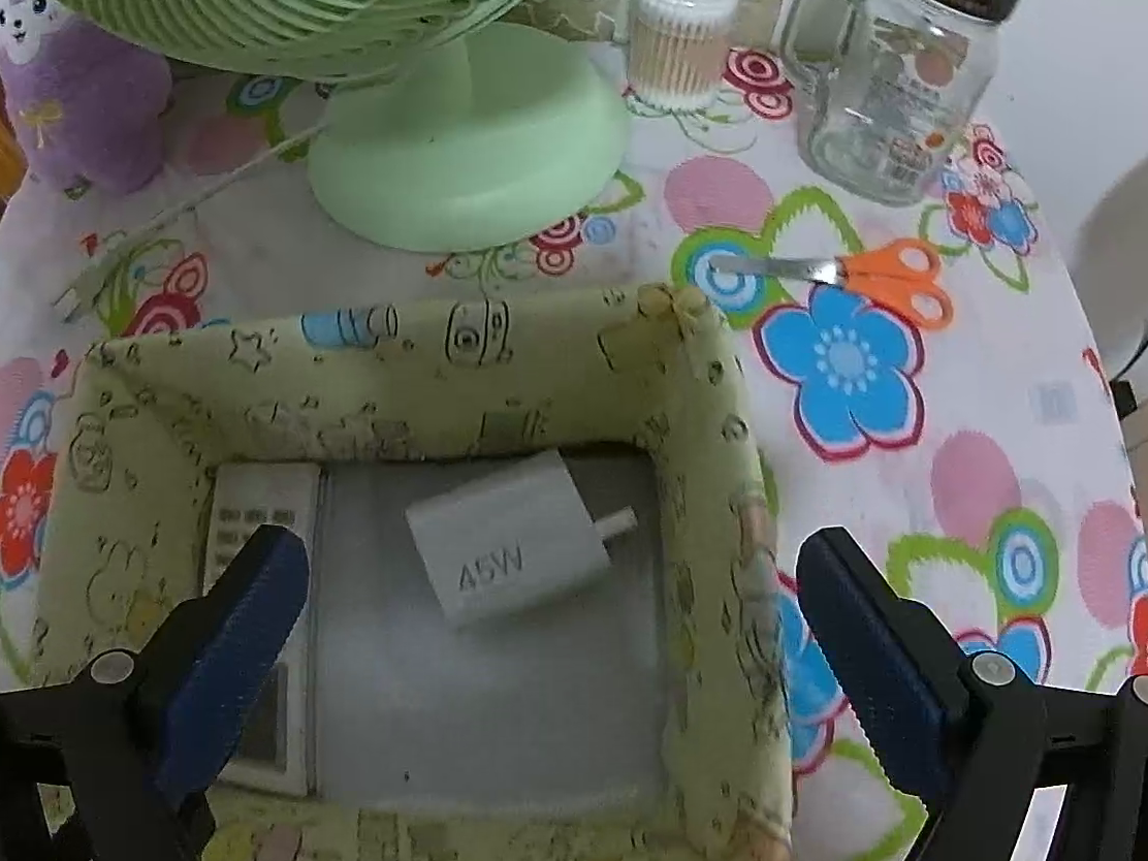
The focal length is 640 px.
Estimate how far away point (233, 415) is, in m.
0.190
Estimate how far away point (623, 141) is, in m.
0.318
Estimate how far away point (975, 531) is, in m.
0.222
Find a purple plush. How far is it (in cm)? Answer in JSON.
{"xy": [88, 96], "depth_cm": 26.7}
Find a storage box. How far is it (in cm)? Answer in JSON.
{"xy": [586, 365], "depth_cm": 17.5}
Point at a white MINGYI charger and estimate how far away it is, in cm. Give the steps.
Pixel: (506, 543)
Endpoints: (428, 572), (587, 510)
Size in the image = sqrt((587 - 428)**2 + (572 - 510)**2) = 171 px
Actual size ~ 5.5 cm
Distance = focal length * actual size / size in the image = 640 * 5.5 / 171 = 20.6 cm
